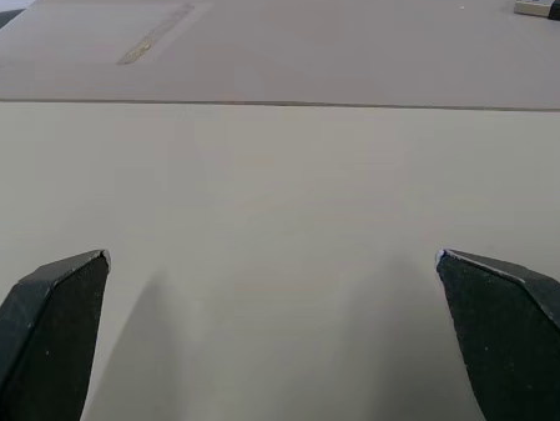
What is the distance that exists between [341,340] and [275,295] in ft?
0.063

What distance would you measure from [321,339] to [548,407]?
0.153 ft

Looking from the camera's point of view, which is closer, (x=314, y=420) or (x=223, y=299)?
(x=314, y=420)

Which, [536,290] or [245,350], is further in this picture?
[245,350]

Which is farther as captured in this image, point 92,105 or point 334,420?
point 92,105

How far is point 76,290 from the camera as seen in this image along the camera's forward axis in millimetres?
78

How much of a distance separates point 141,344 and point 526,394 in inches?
3.02

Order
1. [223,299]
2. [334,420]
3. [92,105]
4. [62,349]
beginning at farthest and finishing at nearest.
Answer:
1. [92,105]
2. [223,299]
3. [334,420]
4. [62,349]

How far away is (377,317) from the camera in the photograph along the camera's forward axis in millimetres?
109

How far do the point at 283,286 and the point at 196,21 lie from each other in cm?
17.2

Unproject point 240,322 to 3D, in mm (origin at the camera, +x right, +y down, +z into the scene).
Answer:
(-9, 26, 111)

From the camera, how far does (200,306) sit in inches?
4.55

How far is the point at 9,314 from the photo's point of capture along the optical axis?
0.212 feet

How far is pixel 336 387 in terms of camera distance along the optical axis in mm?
99

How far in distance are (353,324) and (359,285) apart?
0.011m

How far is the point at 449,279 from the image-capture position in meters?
0.098

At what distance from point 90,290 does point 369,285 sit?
0.206ft

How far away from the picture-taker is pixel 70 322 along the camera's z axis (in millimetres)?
74

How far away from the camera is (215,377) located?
0.334 ft

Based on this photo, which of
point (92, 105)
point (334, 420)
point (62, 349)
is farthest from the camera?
point (92, 105)

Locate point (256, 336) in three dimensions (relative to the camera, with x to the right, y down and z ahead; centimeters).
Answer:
(-0.5, 2.8, 10.9)

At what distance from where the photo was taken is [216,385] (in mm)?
101

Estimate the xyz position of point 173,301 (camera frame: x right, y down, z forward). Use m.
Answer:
(-0.026, 0.022, 0.117)
